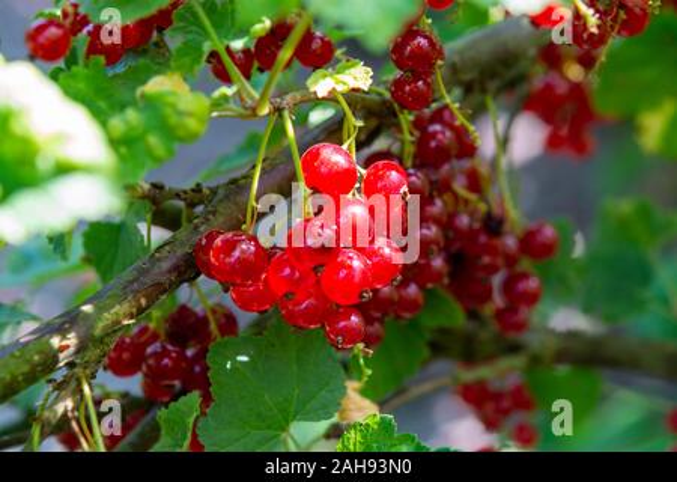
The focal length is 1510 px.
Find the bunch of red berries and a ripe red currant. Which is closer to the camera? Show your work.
Bunch of red berries: pixel (473, 231), depth ~ 33.0 cm
Ripe red currant: pixel (238, 258), depth ~ 25.4 cm
Comparison: 25.4 < 33.0
Answer: ripe red currant
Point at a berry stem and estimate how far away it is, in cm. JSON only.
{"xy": [501, 164], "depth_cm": 34.7}
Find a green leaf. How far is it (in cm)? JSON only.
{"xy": [270, 387], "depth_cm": 28.3}
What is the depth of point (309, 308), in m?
0.260
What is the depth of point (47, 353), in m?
0.246
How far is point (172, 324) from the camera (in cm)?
30.1
